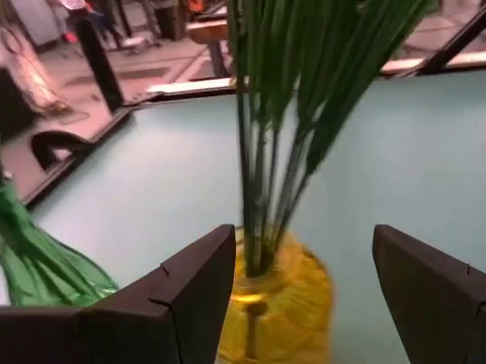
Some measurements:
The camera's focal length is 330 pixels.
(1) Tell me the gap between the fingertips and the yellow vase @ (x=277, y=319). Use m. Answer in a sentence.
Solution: It's 0.045 m.
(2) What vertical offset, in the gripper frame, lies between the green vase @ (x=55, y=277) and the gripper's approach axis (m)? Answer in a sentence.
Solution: I'd say 0.077 m down.
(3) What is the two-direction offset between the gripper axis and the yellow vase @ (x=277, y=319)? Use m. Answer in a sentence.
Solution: You'd move 0.011 m to the left and 0.043 m down.
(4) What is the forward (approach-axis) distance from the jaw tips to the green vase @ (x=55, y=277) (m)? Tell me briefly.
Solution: 0.085 m more.
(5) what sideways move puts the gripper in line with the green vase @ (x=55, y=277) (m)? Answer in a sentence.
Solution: It's 0.159 m to the left.
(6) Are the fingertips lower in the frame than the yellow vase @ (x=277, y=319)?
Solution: No.
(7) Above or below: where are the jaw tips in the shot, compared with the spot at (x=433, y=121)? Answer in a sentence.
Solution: In the shot, the jaw tips are below the spot at (x=433, y=121).
